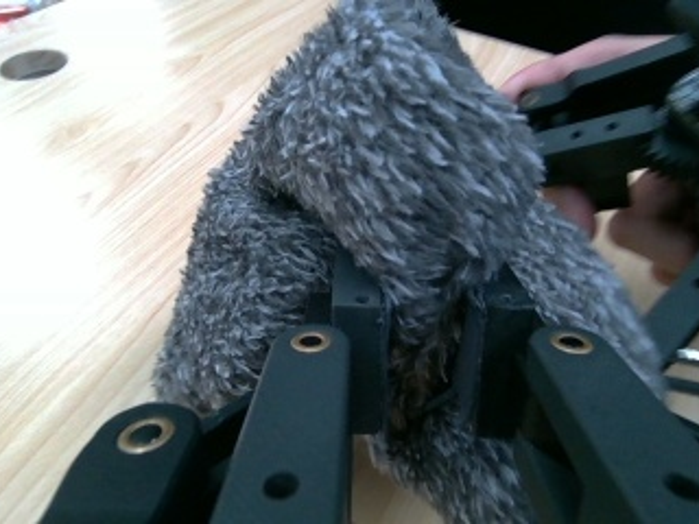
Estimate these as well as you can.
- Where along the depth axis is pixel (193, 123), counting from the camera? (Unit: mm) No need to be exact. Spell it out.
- three hundred thirty-three millimetres
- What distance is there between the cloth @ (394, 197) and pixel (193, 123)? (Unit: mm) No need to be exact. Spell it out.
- two hundred eighty-six millimetres
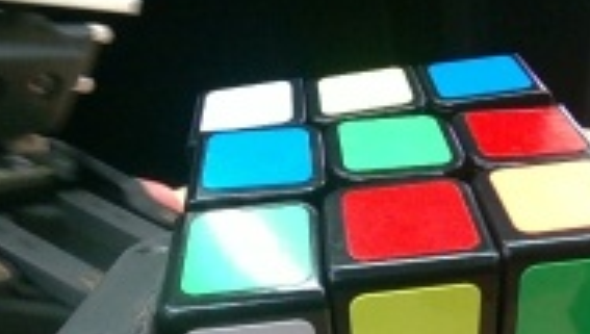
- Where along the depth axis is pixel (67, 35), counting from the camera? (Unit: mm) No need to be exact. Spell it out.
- one hundred ninety-eight millimetres
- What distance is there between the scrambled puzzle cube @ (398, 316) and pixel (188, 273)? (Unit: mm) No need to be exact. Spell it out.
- twenty-five millimetres
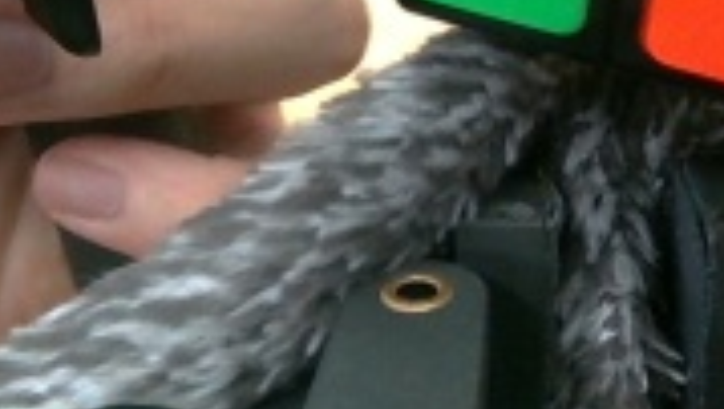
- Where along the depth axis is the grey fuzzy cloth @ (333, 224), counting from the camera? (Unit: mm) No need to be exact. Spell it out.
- seventy-seven millimetres
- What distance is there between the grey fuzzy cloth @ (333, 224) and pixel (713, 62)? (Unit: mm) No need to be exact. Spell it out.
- forty-three millimetres
